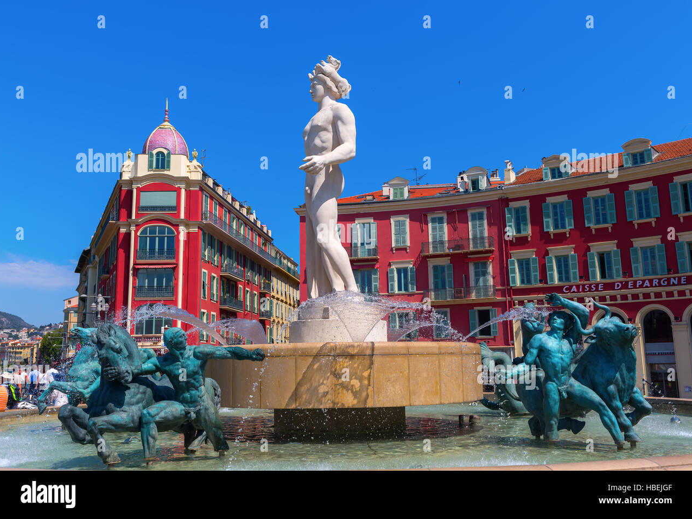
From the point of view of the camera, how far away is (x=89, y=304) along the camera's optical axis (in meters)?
54.8

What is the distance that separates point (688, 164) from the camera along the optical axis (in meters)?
31.2

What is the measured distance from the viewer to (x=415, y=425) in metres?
9.39

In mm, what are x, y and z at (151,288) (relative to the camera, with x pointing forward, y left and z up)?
(41195, 14262, -2089)

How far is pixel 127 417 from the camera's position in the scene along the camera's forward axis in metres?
5.62

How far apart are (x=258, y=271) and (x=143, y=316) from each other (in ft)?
164

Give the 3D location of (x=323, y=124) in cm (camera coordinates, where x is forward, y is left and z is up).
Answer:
(938, 37, 226)

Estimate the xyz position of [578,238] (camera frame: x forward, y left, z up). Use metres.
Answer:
(34.56, -14.31, 1.29)

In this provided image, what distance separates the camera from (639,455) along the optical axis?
6124 millimetres

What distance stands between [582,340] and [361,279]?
3179 cm

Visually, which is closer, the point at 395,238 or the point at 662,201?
the point at 662,201

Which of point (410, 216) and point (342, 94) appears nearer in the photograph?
point (342, 94)

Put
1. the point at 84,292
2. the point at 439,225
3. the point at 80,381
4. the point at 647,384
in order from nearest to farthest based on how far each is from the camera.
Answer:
the point at 80,381 → the point at 647,384 → the point at 439,225 → the point at 84,292

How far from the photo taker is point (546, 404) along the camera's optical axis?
21.9 ft

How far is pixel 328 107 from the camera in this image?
945 centimetres

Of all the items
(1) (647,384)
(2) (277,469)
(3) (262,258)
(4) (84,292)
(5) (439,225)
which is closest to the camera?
(2) (277,469)

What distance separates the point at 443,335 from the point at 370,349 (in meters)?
26.5

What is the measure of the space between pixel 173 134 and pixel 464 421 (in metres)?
41.1

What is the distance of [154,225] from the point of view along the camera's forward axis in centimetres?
4241

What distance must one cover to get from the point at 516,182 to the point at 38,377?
105 feet

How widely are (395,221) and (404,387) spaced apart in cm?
3248

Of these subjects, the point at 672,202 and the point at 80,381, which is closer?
the point at 80,381

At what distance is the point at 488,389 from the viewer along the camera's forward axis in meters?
15.6
